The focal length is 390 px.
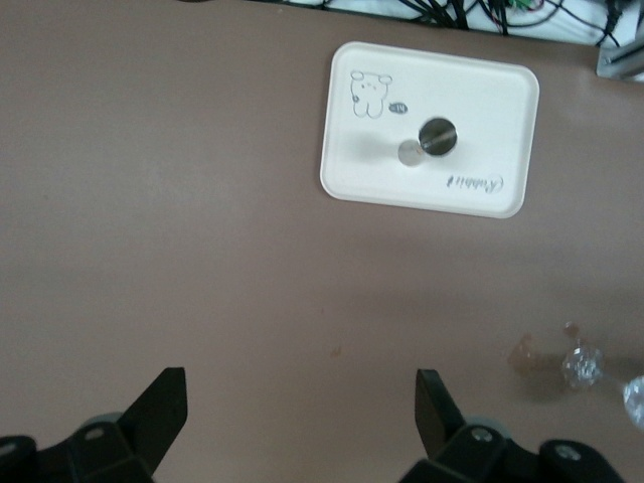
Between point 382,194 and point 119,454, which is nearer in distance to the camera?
point 119,454

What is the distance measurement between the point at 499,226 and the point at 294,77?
0.38m

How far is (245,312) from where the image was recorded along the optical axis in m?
0.58

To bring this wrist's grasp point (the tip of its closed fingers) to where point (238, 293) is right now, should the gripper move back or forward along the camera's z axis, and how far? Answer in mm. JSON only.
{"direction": "forward", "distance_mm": 410}

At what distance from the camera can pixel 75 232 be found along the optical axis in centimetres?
55.1

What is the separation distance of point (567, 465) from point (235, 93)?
56.2 centimetres

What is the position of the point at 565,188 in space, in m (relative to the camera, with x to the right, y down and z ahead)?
(0.369, -0.088, 0.595)

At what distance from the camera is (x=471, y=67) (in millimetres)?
567

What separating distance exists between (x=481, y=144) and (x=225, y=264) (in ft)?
1.37

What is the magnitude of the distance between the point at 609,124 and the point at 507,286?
0.29m

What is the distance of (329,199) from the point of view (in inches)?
22.53

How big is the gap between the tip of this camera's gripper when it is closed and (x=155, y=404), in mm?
61

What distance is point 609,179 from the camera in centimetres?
59.9

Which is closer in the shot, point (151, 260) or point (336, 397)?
point (151, 260)

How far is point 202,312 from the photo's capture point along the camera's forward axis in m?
0.57

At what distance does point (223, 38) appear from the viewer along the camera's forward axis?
21.38 inches

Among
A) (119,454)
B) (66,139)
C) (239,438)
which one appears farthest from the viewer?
(239,438)

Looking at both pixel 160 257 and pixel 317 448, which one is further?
pixel 317 448

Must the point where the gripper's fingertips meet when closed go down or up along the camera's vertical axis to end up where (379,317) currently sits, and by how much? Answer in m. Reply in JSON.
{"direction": "down", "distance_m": 0.047}

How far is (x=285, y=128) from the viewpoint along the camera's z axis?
0.56 meters

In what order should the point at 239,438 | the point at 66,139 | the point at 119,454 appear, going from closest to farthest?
the point at 119,454 → the point at 66,139 → the point at 239,438

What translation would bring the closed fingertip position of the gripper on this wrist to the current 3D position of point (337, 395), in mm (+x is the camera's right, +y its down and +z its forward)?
(29, 169, 434)

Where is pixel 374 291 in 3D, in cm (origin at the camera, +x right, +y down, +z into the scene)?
(7.5, 6.9, 58.9)

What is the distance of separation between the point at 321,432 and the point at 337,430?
25 mm

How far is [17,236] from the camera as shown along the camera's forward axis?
54.6 cm

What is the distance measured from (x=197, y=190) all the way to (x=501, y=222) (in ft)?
1.49

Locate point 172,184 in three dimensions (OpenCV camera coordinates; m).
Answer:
(-0.218, -0.087, 0.555)
